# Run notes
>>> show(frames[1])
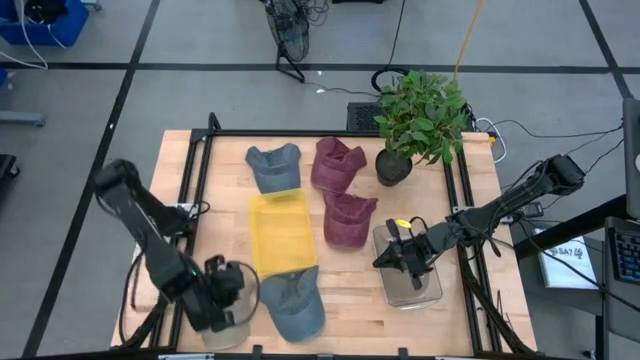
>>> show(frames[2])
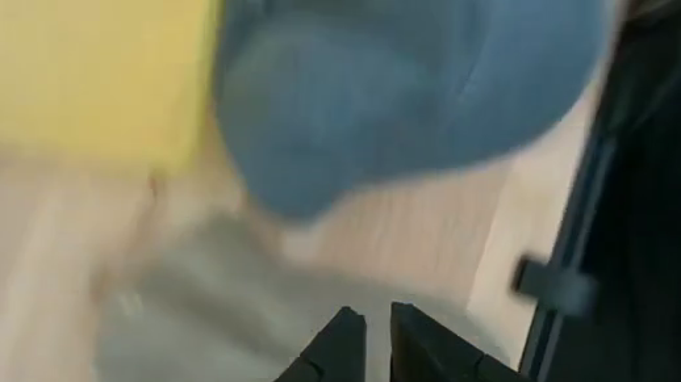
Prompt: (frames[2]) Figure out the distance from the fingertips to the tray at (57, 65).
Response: The fingertips are 21.0 cm from the tray at (57, 65).

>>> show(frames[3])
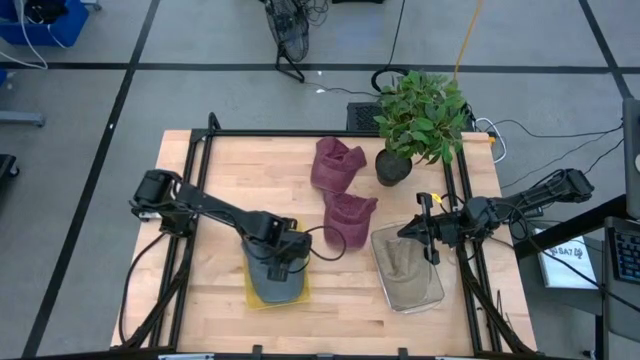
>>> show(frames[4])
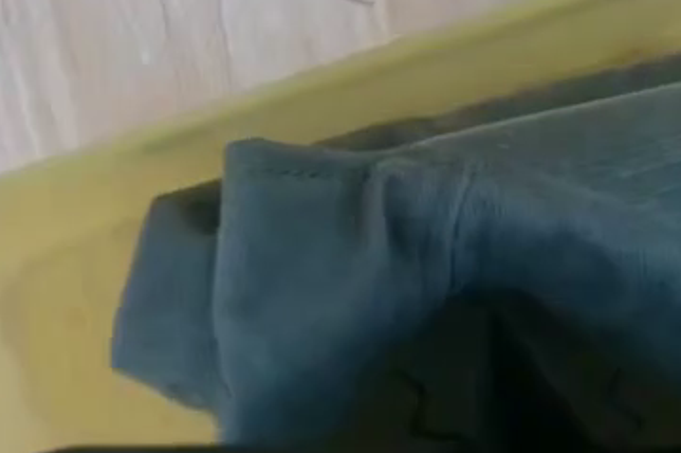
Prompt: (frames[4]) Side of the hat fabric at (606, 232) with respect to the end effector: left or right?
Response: Hmm, right.

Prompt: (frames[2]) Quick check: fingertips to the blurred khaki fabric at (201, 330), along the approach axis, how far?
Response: Roughly 10.2 cm.

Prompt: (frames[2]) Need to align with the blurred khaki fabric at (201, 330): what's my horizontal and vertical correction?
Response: Needs 8.2 cm left and 6.8 cm down to point at the blurred khaki fabric at (201, 330).

